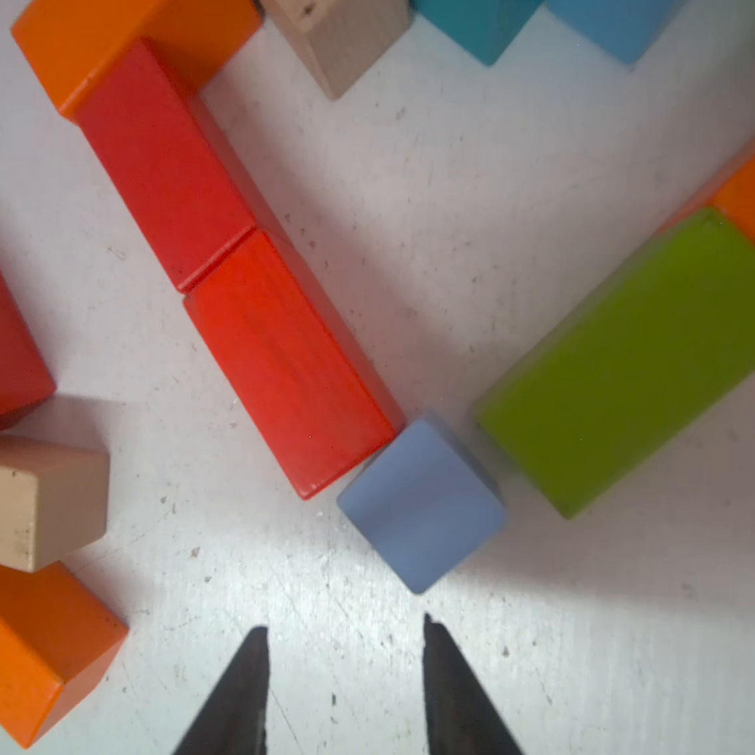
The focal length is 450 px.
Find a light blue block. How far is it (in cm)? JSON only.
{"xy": [422, 503], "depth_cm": 10.7}
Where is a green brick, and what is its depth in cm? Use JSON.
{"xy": [691, 315], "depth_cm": 9.4}
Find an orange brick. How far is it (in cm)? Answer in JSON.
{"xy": [21, 632], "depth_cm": 14.0}
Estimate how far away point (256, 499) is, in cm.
14.9
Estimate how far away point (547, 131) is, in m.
0.121
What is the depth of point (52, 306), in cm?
16.1
